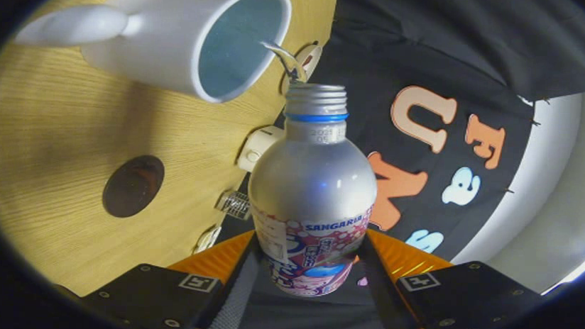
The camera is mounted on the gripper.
1. depth check: the silver metal bottle at <312, 191> vs the dark round coaster at <133, 186>, which is farther
the dark round coaster
2. How far away does the surface at <154, 93> sit from the point where this was shot, in centimeters?
17.5cm
3. Can you see whether the surface at <461, 188> or the surface at <206, 130> is farther from the camera?
the surface at <461, 188>
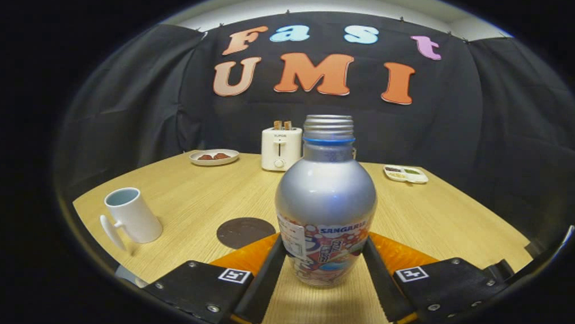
4. depth check: the bottle at <325, 203> vs the table at <449, 214>, which is farther
the table
5. How far away does the surface at <440, 186> sit from the point where this was shot, in centimeters?
48.9cm
6. Can you see whether the surface at <406, 261> or the surface at <334, 103> is farther from the camera?
the surface at <334, 103>
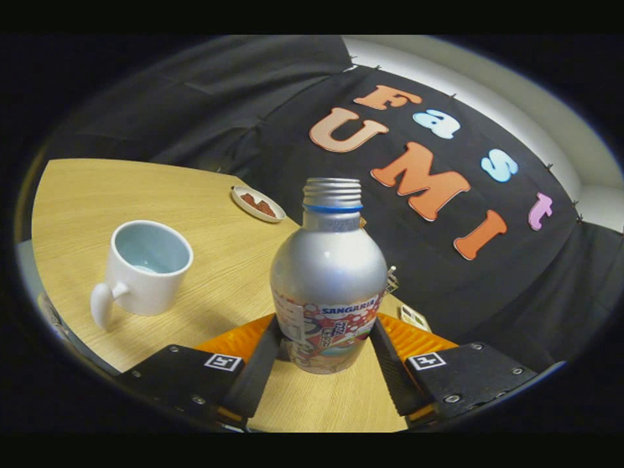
7. depth check: the uncapped bottle at <328, 286> vs the surface at <250, 283>, which is farther
the surface at <250, 283>
8. How far away does the surface at <415, 262> sit from the point where this was shot, in centimeters?
78.3cm
9. Can you see whether the surface at <181, 204> or the surface at <399, 209> is farther from the camera?
the surface at <399, 209>
